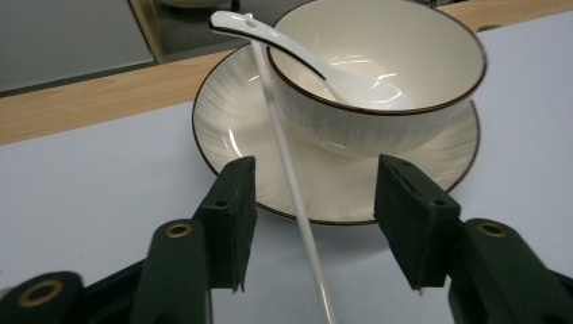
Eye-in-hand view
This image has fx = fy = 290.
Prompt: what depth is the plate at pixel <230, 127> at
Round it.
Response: 20cm

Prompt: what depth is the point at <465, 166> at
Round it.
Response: 16cm

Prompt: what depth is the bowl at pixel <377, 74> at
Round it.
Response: 20cm

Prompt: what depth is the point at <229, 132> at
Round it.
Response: 20cm

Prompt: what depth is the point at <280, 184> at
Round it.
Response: 17cm

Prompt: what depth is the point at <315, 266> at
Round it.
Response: 15cm

